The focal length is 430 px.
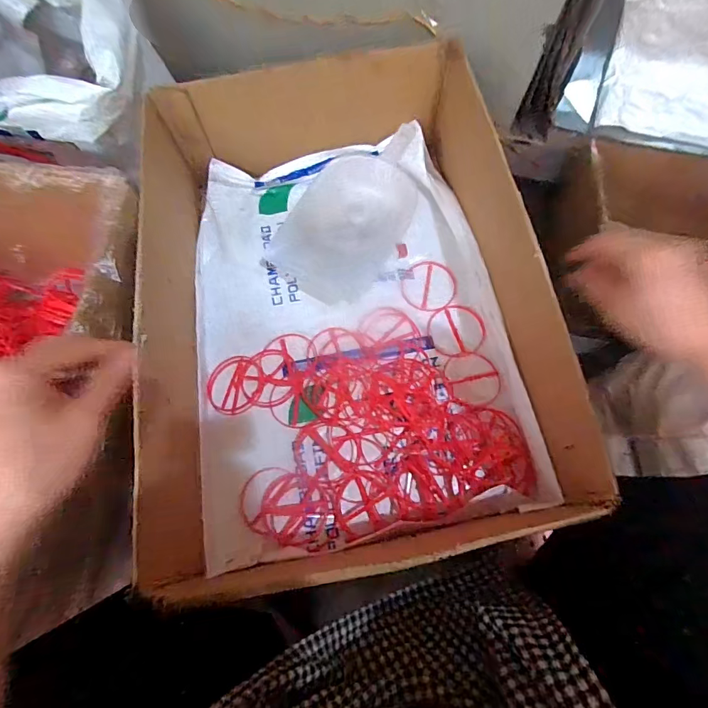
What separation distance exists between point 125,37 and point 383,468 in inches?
23.60

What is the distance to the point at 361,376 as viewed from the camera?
60.7 centimetres

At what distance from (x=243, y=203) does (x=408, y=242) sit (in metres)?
0.26

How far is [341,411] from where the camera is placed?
23.15 inches

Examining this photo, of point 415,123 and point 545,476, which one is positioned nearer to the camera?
point 545,476

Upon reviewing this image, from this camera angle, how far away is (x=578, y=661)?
34.5cm

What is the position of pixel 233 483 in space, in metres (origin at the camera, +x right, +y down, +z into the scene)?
(-0.154, 0.166, 0.549)

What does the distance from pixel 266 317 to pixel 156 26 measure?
418mm

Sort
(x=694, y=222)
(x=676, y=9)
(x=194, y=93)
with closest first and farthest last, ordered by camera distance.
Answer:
1. (x=194, y=93)
2. (x=676, y=9)
3. (x=694, y=222)

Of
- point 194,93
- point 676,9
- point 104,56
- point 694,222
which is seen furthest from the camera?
point 694,222

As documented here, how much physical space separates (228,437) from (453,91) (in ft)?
1.79

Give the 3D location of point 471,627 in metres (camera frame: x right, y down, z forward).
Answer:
(0.118, 0.274, 0.430)

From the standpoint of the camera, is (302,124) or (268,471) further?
(302,124)

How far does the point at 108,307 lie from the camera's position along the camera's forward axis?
1.419 ft

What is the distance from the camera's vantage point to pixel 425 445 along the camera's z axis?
0.57m

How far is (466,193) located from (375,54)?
0.22 meters

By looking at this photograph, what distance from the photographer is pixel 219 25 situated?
0.61 meters

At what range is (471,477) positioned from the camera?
1.837 feet

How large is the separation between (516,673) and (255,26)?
2.782 ft

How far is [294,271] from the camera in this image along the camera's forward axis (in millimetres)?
643

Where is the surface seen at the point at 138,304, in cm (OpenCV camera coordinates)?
(-23.0, -5.3, 45.8)

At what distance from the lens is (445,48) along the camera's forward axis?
1.790ft

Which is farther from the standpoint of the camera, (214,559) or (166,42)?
(166,42)
